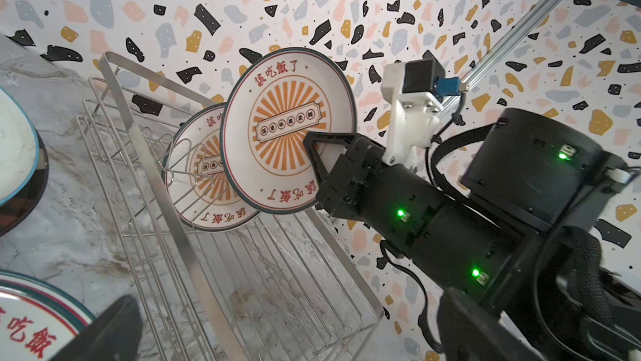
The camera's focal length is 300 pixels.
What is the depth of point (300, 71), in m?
0.371
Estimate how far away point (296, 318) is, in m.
0.465
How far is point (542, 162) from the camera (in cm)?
17.9
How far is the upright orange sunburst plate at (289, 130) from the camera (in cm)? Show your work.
Real size ≈ 18.4 cm
Edge pixels: (243, 199), (324, 56)
Size in pixels = √((324 - 243)² + (199 - 56)²) = 164 px
Depth = focal length × real size / size in pixels = 300 × 18.4 / 164 = 33.7 cm
